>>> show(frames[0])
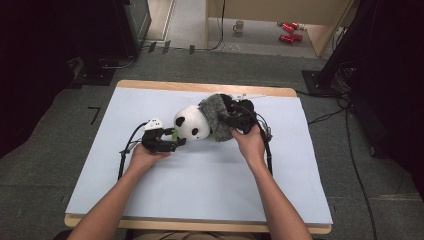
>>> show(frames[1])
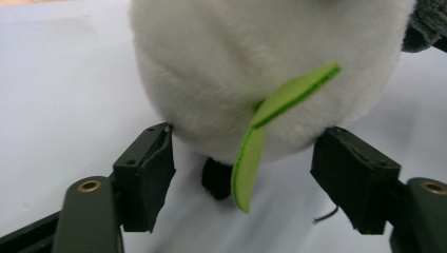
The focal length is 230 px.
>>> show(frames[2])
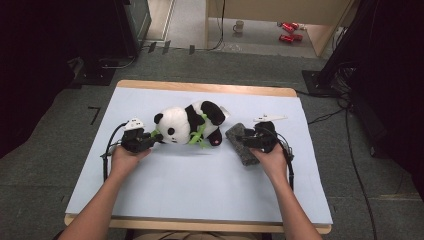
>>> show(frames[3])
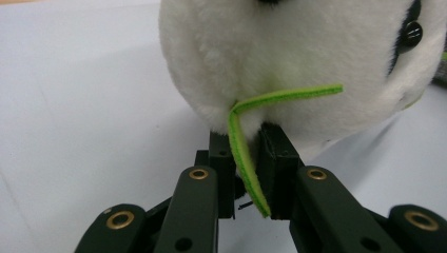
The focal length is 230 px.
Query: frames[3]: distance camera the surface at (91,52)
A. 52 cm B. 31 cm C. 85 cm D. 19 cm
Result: D. 19 cm
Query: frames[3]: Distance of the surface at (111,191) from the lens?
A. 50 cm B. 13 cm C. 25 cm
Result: B. 13 cm
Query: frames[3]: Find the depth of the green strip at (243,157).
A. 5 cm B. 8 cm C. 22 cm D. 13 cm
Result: B. 8 cm
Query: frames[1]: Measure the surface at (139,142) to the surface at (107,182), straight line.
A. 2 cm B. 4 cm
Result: A. 2 cm
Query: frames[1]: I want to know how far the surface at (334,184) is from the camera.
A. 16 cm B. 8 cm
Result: B. 8 cm
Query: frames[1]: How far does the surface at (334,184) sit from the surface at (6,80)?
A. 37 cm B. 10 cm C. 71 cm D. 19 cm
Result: D. 19 cm
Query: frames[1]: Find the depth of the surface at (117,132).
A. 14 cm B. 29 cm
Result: A. 14 cm
